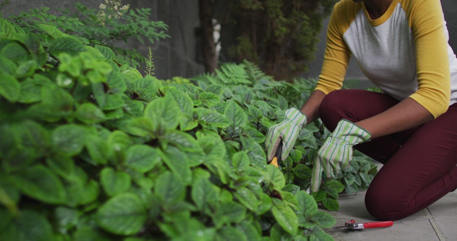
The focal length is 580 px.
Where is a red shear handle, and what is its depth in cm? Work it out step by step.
Position in the image: (378, 224)
Opposite edges: (363, 225), (393, 223)
Apparent size = √((393 − 363)² + (225 − 223)²) = 30 px
True size ≈ 8.7 cm
Depth = focal length × true size / apparent size = 580 × 8.7 / 30 = 168.2 cm
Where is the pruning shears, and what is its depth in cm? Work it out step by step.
Position in the image: (364, 225)
Opposite edges: (333, 228), (393, 223)
Apparent size = √((393 − 333)² + (228 − 223)²) = 60 px
True size ≈ 17.2 cm
Depth = focal length × true size / apparent size = 580 × 17.2 / 60 = 166.3 cm
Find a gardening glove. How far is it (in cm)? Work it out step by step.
Position in the image: (337, 151)
Opposite edges: (312, 190), (356, 125)
Apparent size = √((356 − 312)² + (190 − 125)²) = 78 px
True size ≈ 23.4 cm
Depth = focal length × true size / apparent size = 580 × 23.4 / 78 = 174.0 cm
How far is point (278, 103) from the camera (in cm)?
220.9
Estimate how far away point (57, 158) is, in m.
1.12
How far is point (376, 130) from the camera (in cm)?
169.8
